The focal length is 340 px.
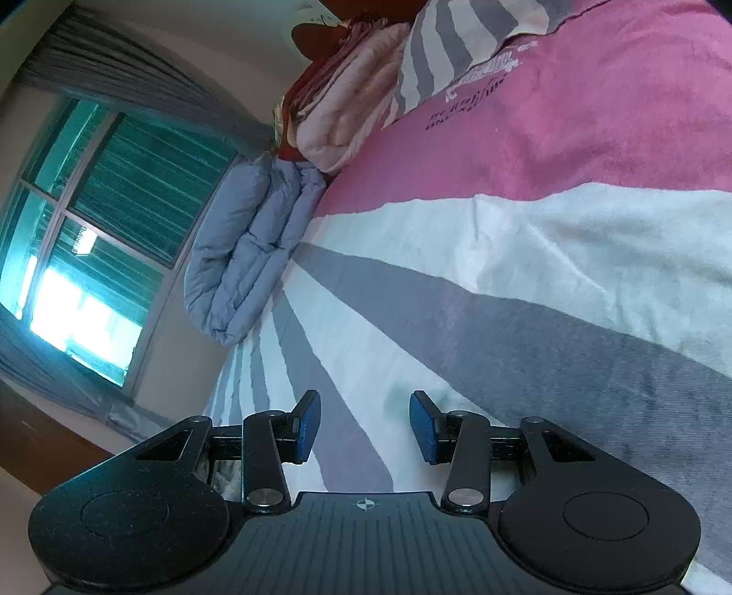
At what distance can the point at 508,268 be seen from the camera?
183mm

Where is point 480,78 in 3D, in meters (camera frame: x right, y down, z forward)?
(0.144, -0.314, 0.359)

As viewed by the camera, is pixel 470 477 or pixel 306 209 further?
pixel 306 209

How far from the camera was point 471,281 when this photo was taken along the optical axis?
207 mm

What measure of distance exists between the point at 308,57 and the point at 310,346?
1278mm

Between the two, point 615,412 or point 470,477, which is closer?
point 470,477

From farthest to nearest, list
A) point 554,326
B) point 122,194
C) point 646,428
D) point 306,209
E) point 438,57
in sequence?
1. point 122,194
2. point 306,209
3. point 438,57
4. point 554,326
5. point 646,428

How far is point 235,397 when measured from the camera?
0.71 m

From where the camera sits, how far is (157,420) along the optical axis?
1.58 meters

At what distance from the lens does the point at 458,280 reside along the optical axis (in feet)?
0.72

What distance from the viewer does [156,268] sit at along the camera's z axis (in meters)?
1.58

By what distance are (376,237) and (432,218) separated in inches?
4.22

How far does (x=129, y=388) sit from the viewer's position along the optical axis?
1582mm

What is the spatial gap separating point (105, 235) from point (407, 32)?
1746 millimetres

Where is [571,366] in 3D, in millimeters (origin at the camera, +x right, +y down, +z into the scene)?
(84, 22, 127)

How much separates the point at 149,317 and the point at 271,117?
1.24m

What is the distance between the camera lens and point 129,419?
148.9cm

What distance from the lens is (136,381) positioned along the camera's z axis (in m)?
1.59

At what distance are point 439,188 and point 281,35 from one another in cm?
138.6

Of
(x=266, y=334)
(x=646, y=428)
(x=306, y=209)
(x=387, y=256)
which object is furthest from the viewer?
(x=306, y=209)

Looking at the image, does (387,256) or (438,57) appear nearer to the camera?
(387,256)

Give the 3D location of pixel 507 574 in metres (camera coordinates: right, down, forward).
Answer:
(0.020, 0.038, 0.036)

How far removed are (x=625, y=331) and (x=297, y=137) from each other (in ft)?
2.81
